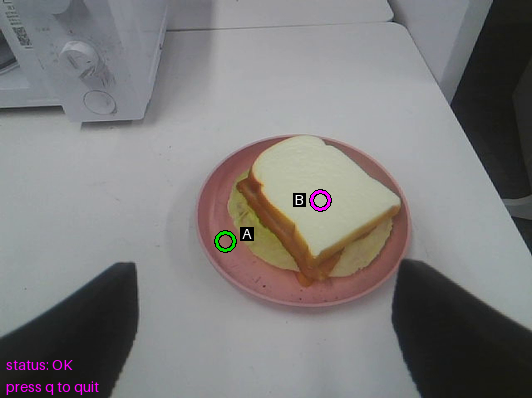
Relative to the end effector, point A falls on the left.
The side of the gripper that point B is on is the right.
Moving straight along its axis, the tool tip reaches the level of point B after 25 centimeters.
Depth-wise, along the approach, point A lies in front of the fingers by 26 centimeters.
